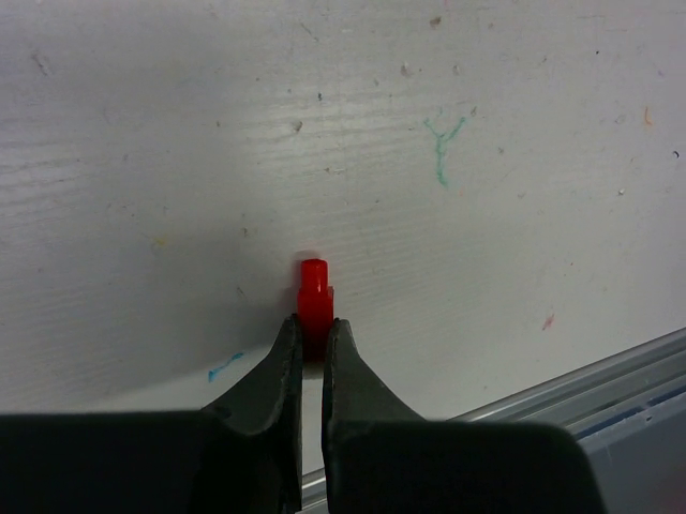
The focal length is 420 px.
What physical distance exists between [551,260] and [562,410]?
0.407 ft

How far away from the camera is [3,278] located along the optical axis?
11.3 centimetres

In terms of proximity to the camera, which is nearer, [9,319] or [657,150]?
[9,319]

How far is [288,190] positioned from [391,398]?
0.240ft

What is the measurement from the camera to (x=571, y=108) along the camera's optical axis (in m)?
0.155

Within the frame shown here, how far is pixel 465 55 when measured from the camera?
131 millimetres

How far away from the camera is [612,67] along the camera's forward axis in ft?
0.502

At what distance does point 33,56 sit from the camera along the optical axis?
9.4 centimetres

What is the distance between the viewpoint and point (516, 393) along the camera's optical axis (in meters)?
0.237

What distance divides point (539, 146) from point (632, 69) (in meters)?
0.046

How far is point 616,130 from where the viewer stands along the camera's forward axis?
16.9cm

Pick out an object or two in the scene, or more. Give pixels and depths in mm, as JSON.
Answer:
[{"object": "small red plastic cap", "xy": [313, 287], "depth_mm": 142}]

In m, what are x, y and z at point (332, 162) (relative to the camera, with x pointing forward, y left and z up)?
(0.132, 0.005, 0.031)

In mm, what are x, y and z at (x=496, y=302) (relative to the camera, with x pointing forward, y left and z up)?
(192, -68, -19)

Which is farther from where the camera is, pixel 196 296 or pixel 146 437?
pixel 196 296

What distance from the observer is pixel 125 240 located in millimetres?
120

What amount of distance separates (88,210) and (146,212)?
0.014 meters
